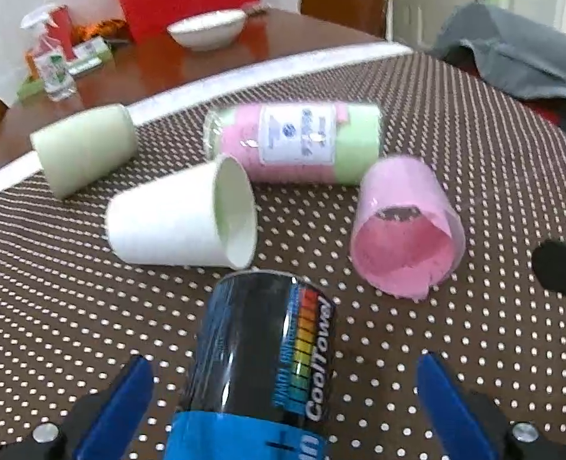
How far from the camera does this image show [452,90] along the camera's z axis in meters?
0.43

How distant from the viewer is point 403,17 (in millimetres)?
2071

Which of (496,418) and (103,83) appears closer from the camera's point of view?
(496,418)

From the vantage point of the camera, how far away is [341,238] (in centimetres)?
25.7

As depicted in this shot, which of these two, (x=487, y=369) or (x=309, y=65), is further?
(x=309, y=65)

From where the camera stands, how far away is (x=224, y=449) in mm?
105

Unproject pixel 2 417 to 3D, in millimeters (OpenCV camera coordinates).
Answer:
(-198, 125, 171)

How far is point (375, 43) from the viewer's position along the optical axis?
0.60 metres

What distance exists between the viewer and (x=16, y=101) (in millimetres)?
782

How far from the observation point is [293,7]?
1219mm

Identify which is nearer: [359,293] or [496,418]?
[496,418]

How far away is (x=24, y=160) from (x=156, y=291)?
0.40 metres

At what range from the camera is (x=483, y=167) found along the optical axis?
0.30 meters

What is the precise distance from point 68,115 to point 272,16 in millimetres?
616

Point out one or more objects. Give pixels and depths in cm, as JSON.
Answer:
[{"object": "pink cup", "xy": [404, 230], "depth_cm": 24.2}, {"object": "pink-green labelled canister", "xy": [297, 140], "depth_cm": 26.0}, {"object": "white cup", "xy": [179, 224], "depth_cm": 20.9}, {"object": "dotted tablecloth", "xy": [516, 277], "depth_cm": 21.4}, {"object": "pale green cup", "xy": [84, 150], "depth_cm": 31.7}]

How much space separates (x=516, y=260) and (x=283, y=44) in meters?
0.58

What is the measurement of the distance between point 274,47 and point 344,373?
607mm

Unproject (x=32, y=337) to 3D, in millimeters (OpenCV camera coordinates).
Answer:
(-190, 77, 218)
